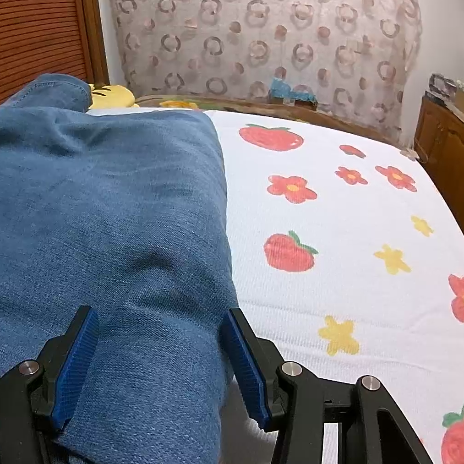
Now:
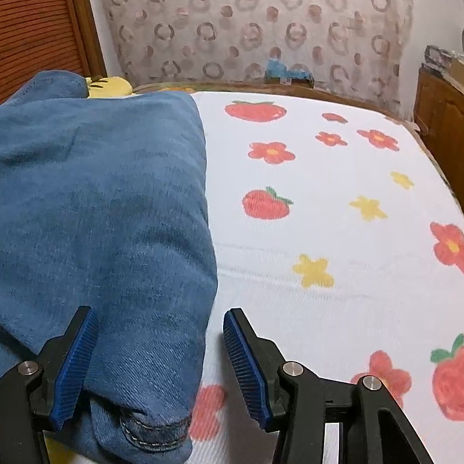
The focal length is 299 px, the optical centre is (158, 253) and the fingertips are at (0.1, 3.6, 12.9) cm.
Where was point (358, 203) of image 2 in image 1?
[383, 253]
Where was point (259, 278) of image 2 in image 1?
[283, 344]
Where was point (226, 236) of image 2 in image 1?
[248, 290]
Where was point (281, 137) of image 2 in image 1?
[300, 171]
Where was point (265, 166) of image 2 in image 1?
[287, 204]
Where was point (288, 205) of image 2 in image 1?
[313, 255]
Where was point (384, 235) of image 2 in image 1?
[408, 291]
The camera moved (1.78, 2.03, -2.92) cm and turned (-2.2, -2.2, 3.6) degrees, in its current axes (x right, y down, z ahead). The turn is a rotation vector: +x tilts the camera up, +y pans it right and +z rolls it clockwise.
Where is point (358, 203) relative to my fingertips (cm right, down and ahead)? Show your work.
In image 1: (383, 253)
Lens distortion: too large to triangulate
Depth by eye ≈ 19.3 cm
Right of the camera ≈ 15.6 cm
Down from the camera ≈ -3.9 cm
Offset = (right, down, depth) − fingertips = (15.6, -3.9, 19.3) − (0.1, 3.6, 12.9) = (15.5, -7.5, 6.4) cm
If I closed now, would that point be between the fingertips? no
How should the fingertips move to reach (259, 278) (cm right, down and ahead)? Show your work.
In image 1: (283, 344)
Lens distortion: too large to triangulate
Depth by eye ≈ 16.4 cm
Right of the camera ≈ 5.7 cm
Down from the camera ≈ 1.5 cm
Offset = (right, down, depth) − fingertips = (5.7, 1.5, 16.4) − (0.1, 3.6, 12.9) = (5.6, -2.1, 3.5) cm
If I closed now, would that point be between the fingertips? no
